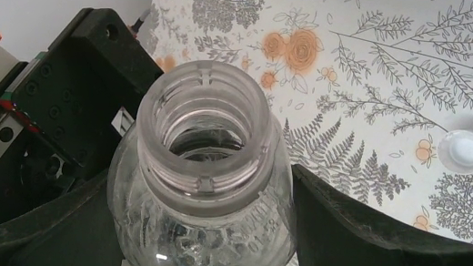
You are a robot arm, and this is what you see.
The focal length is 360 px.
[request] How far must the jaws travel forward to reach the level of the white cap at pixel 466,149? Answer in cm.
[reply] Estimated 6.4 cm.
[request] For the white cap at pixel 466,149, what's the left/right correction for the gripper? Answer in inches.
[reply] My estimate is 6.9 in to the right.
